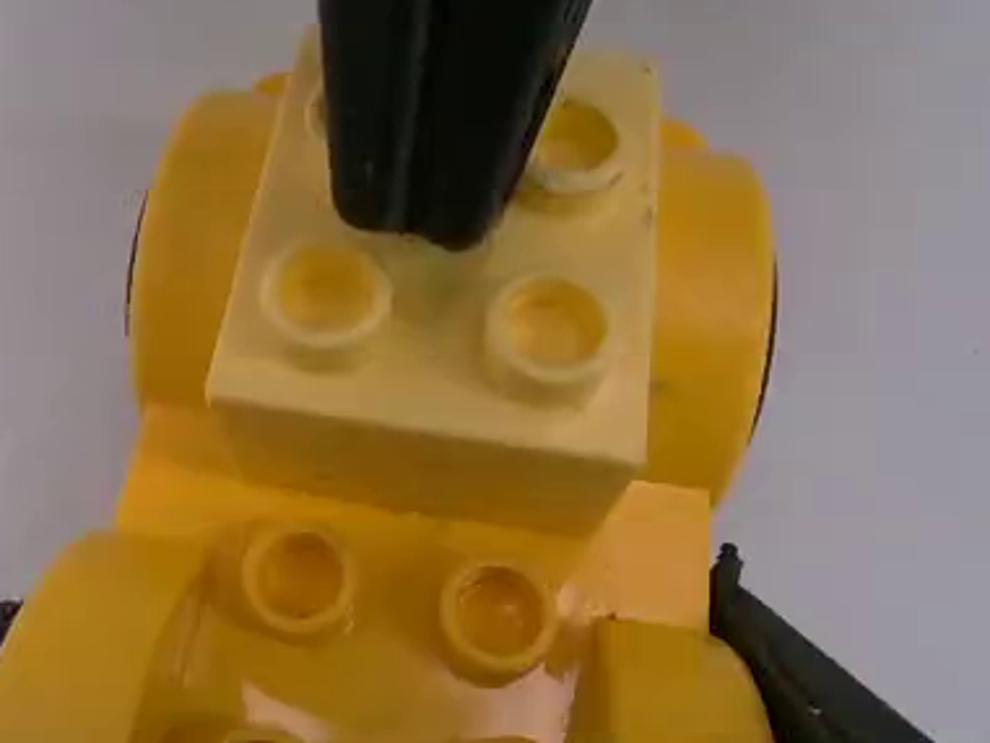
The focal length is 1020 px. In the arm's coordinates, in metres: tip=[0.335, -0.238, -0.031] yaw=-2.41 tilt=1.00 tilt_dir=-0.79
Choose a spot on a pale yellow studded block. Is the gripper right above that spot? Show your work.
Pale yellow studded block: at (414, 390)
Spot straight below the gripper: (362, 650)
Offset right in the picture ≈ 0.006 m
Offset up in the picture ≈ 0.012 m
Picture right, in the arm's axes = (cos(yaw), sin(yaw)) = (cos(-2.41), sin(-2.41)) = (-0.744, -0.668)
Picture up, in the arm's axes = (-sin(yaw), cos(yaw)) = (0.668, -0.744)
Move = offset right * picture right + offset up * picture up = 0.006 * (-0.744, -0.668) + 0.012 * (0.668, -0.744) = (0.004, -0.013) m
Goal = tip + move = (0.335, -0.238) + (0.004, -0.013) = (0.339, -0.251) m
Distance to move = sqrt(0.004^2 + (-0.013)^2) = 0.014 m
Lined up (within 0.02 m)? 0.014 < 0.02, so yes
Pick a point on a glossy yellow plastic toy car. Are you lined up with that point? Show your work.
Glossy yellow plastic toy car: at (367, 692)
Spot straight below the gripper: (362, 650)
Offset right in the picture ≈ 0.002 m
Offset up in the picture ≈ -0.007 m
Picture right, in the arm's axes = (cos(yaw), sin(yaw)) = (cos(-2.41), sin(-2.41)) = (-0.744, -0.668)
Picture up, in the arm's axes = (-sin(yaw), cos(yaw)) = (0.668, -0.744)
Move = offset right * picture right + offset up * picture up = 0.002 * (-0.744, -0.668) + (-0.007) * (0.668, -0.744) = (-0.006, 0.004) m
Goal = tip + move = (0.335, -0.238) + (-0.006, 0.004) = (0.329, -0.234) m
Distance to move = sqrt((-0.006)^2 + 0.004^2) = 0.007 m
Lined up (within 0.02 m)? 0.007 < 0.02, so yes
